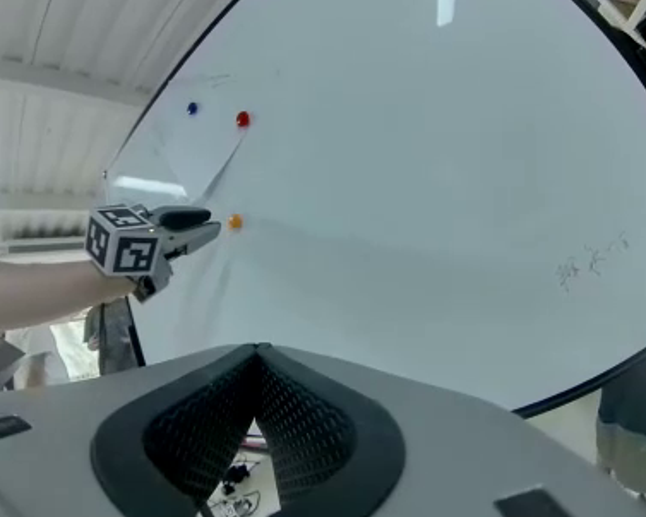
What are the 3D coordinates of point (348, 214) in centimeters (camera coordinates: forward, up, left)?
(36.9, 6.1, -3.7)

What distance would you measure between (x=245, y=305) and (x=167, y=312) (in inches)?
11.07

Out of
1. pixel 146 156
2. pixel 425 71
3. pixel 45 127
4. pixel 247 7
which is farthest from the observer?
pixel 45 127

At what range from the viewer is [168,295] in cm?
57.5

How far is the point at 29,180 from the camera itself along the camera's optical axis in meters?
1.51

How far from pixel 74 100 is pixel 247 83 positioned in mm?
1815

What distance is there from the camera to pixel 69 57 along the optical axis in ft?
2.73

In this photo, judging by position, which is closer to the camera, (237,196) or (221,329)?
(237,196)

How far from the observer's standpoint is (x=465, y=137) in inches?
11.59

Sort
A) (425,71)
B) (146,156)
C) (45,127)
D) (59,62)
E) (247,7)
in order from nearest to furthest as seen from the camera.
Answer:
1. (425,71)
2. (247,7)
3. (146,156)
4. (59,62)
5. (45,127)

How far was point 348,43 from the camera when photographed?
1.069 ft

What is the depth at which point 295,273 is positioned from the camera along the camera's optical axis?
0.41m

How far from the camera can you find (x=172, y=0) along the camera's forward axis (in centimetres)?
92.6

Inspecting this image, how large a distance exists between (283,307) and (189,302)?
0.844ft

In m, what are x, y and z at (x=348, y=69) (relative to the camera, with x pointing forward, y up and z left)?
(0.333, 0.281, -0.052)

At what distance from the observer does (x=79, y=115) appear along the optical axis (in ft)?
4.25

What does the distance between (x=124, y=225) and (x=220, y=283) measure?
26.1 centimetres

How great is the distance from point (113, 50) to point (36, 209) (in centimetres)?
215.1

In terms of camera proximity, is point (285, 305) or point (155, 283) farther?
point (285, 305)

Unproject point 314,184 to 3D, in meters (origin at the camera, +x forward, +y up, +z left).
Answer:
(0.384, 0.112, 0.011)

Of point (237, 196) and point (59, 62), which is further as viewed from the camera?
point (59, 62)

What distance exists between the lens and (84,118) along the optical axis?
1.36m

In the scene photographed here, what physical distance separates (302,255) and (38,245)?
434.9cm
